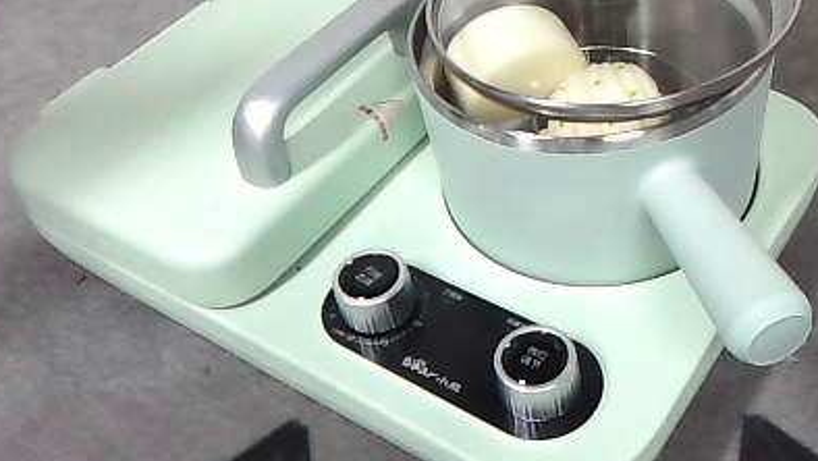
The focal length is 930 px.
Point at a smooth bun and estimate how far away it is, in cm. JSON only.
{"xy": [513, 55], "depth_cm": 41.5}
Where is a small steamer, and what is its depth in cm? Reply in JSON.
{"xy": [596, 198], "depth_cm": 36.8}
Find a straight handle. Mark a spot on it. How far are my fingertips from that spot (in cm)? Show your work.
Where the fingertips would meet: at (526, 450), depth ≈ 12.3 cm
Straight handle: at (729, 262), depth ≈ 32.5 cm
Forward = object depth - fingertip depth = 32.5 - 12.3 = 20.2 cm
Right of the fingertips ≈ 7.2 cm
Down from the fingertips ≈ -1.7 cm
Distance = √(forward² + right² + down²) = √(20.2² + 7.2² + (-1.7)²) = 21.5 cm
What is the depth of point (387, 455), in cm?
42.4
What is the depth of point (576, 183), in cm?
36.4
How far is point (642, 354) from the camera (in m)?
0.382
